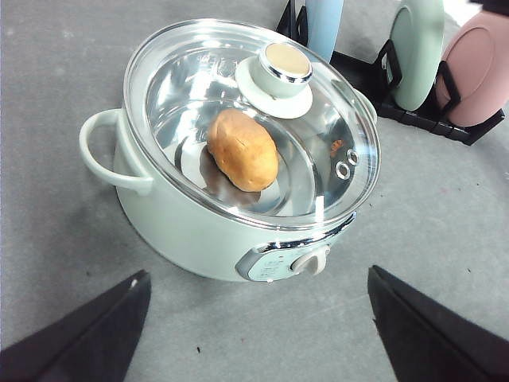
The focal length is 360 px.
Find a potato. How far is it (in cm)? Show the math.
Location: (241, 146)
Endpoints: (215, 119), (272, 181)
Span in pixels = √((272 − 215)² + (181 − 119)²) = 84 px
Physical span ≈ 8.6 cm
Distance = focal length × physical span / span in pixels = 360 × 8.6 / 84 = 36.9 cm
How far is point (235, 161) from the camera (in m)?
0.361
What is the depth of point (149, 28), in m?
0.555
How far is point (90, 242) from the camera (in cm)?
35.5
